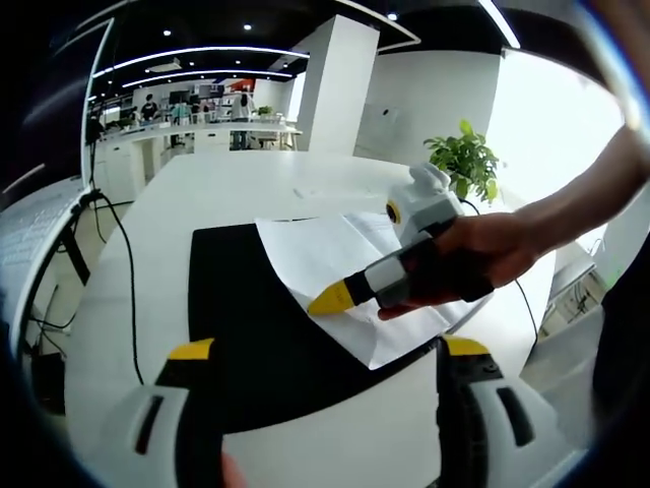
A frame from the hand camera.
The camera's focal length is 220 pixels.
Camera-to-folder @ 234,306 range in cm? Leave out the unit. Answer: 22.4
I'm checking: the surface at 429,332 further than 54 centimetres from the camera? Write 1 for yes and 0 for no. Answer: 0
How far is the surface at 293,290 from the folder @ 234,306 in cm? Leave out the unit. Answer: 7.7
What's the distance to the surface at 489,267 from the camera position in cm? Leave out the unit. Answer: 14.9
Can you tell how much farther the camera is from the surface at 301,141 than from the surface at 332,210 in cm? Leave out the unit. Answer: 233.5
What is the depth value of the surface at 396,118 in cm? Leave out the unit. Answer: 279.2
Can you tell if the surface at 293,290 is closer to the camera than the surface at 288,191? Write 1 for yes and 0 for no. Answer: 1
